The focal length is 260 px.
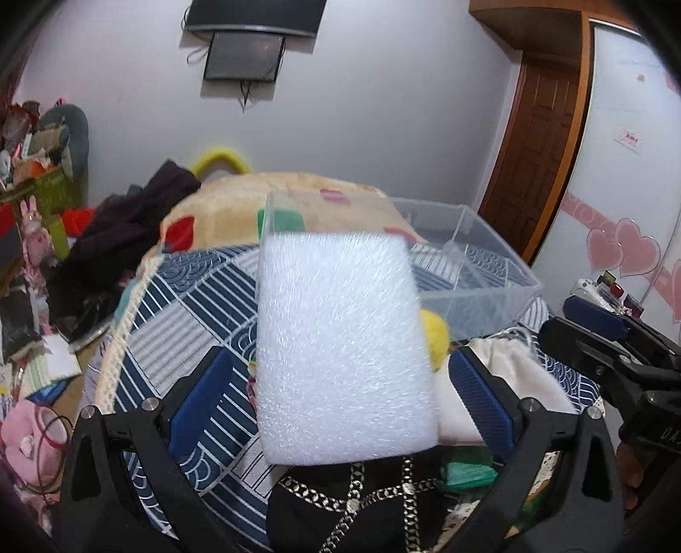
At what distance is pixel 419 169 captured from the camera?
1.79 meters

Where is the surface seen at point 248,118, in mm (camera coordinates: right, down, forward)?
(-514, -875, 1203)

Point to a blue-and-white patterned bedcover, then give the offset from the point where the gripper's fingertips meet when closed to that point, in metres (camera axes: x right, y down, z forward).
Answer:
(187, 306), offset (-0.145, -0.006, 0.086)

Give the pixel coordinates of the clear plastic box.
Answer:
(468, 264)

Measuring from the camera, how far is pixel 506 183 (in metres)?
1.81

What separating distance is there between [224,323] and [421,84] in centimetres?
187.9

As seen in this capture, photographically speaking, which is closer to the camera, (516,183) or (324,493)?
(324,493)

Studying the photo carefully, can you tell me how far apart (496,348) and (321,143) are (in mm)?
1560

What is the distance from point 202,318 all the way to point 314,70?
1.52m

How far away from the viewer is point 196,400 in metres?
0.07

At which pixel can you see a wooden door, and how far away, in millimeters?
(536, 148), 1455 millimeters

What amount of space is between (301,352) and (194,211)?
0.55 m

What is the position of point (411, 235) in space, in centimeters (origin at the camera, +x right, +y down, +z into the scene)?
(9.2, -5.3, 33.2)

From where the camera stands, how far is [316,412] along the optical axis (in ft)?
0.31

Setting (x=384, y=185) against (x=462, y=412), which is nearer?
(x=462, y=412)

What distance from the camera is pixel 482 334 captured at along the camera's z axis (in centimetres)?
24.0

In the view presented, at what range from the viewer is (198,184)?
2.232 ft

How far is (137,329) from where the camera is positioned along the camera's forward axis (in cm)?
18.3

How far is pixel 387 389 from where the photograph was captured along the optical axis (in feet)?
0.34

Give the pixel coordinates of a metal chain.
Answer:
(353,506)

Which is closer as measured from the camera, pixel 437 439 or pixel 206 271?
pixel 437 439

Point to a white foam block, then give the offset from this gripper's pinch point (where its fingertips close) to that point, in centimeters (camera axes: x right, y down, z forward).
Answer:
[341,343], offset (0.0, -0.5, -1.8)
